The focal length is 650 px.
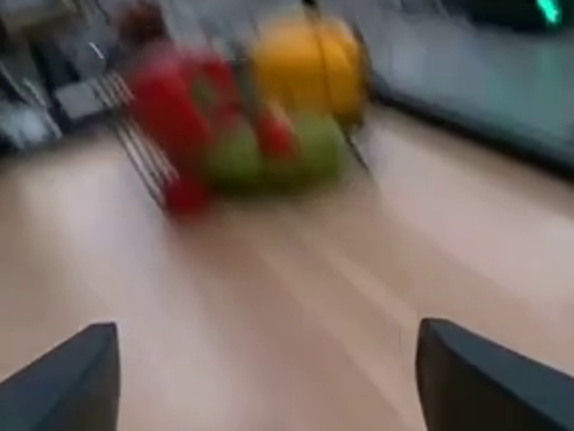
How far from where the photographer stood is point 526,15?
3.587 metres

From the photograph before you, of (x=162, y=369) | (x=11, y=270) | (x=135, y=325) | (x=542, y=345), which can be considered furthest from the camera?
(x=11, y=270)

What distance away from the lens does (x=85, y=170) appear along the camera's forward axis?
2.104 ft

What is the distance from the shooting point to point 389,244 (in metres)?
0.418

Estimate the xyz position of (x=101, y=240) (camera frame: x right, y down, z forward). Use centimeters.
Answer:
(-14.4, 2.0, 49.6)

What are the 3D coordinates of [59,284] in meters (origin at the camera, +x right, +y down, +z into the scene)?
(-0.161, 0.049, 0.447)

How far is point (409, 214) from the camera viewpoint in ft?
1.463

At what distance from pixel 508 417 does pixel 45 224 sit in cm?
51.8

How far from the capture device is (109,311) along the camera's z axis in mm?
406

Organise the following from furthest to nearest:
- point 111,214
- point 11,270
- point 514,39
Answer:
point 514,39 > point 111,214 > point 11,270

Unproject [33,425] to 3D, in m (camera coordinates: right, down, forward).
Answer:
(-0.027, 0.022, 0.066)

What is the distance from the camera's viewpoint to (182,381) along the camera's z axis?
1.101 feet

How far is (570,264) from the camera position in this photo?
367 mm

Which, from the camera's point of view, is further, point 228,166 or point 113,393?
point 228,166

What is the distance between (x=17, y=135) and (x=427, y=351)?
2.303 feet

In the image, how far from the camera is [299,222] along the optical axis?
1.519ft

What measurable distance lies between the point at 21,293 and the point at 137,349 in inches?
5.28

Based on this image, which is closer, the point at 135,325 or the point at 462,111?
the point at 135,325

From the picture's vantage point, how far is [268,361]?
1.113ft

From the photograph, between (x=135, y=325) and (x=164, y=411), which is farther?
(x=135, y=325)

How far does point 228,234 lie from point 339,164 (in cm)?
11.0

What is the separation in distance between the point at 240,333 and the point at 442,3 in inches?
166.03

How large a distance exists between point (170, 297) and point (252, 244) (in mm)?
72
